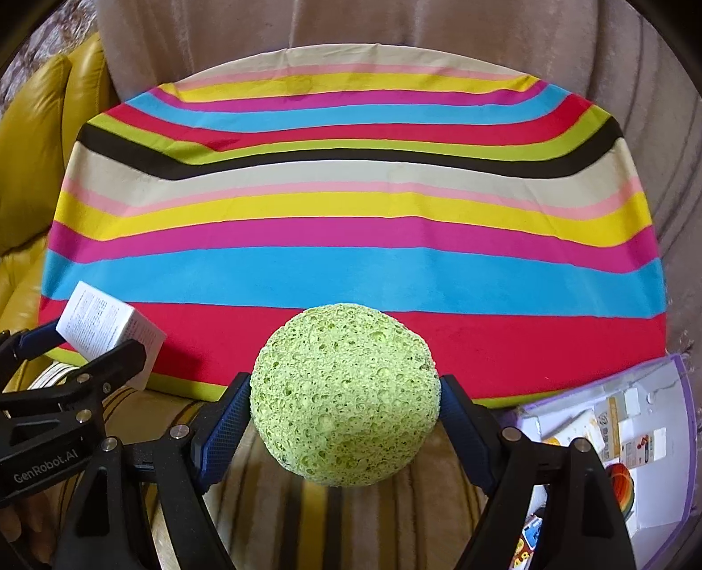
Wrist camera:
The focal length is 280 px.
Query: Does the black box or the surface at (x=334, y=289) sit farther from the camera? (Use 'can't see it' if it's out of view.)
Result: can't see it
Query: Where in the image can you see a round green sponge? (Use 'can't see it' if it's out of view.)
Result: (x=344, y=394)
